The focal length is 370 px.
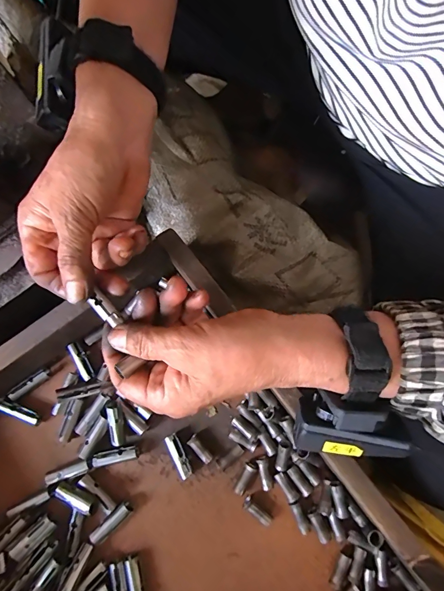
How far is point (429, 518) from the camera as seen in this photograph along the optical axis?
341 millimetres

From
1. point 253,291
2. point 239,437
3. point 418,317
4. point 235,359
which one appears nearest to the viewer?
point 235,359

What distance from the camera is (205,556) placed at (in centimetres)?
30.7

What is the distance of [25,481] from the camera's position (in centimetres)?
31.4

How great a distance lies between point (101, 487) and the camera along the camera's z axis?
1.021 feet

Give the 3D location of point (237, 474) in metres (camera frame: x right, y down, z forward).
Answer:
(0.013, 0.152, 0.313)

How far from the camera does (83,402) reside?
0.32 meters

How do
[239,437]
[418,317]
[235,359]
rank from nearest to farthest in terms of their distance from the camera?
[235,359] < [418,317] < [239,437]

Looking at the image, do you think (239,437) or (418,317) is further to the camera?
(239,437)

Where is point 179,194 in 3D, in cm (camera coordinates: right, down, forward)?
(-4.1, -9.5, 34.8)

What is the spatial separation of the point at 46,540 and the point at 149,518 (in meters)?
0.08

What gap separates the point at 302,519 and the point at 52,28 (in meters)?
0.42

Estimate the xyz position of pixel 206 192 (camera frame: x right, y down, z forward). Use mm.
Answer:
(-15, -97, 348)

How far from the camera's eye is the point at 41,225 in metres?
0.25

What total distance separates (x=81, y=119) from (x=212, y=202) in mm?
141

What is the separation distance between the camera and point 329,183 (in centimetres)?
56.5

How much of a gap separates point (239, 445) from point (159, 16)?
0.34 metres

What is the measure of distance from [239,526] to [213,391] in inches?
6.44

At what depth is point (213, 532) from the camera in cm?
31.0

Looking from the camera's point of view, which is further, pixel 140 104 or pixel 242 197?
pixel 242 197

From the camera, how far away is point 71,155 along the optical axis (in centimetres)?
22.6

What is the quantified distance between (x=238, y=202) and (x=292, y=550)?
308 mm
